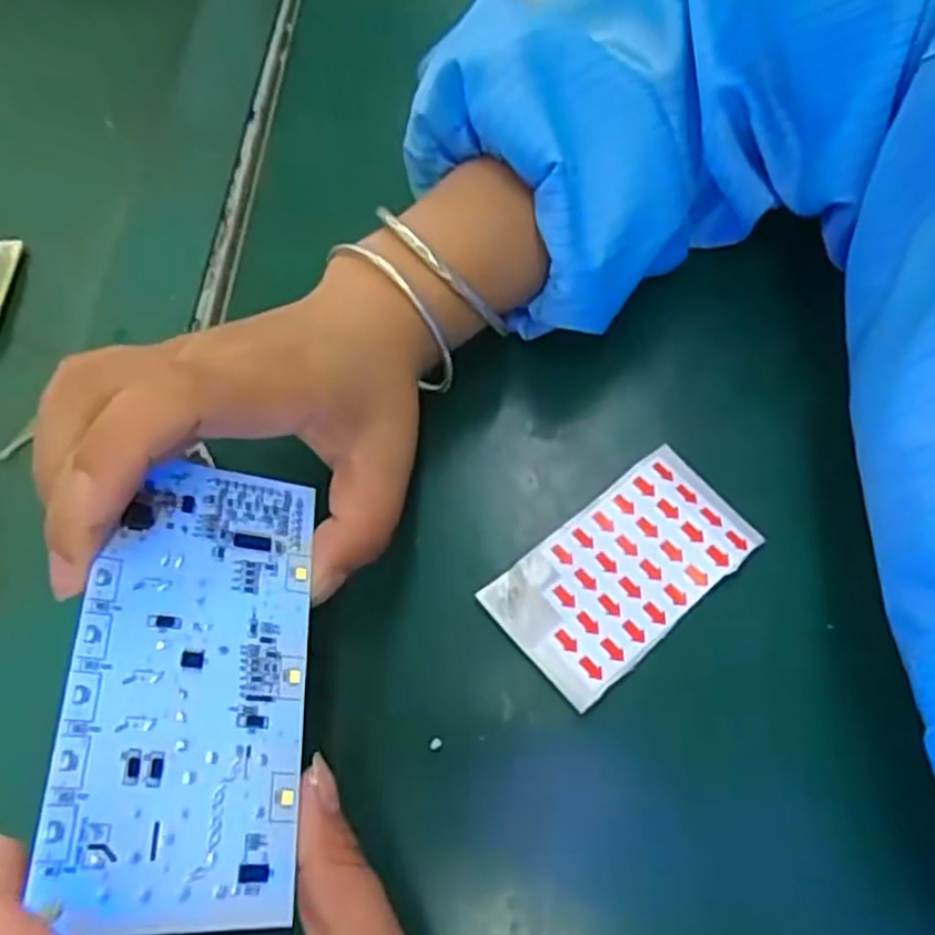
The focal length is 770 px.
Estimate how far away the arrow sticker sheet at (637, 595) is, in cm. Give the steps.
Opposite edges: (528, 659), (712, 488)
True span: about 8.8 cm
Apparent span = sqrt((712 - 528)^2 + (659 - 488)^2) = 251 px
Depth = focal length * true span / apparent span = 770 * 8.8 / 251 = 27.0 cm
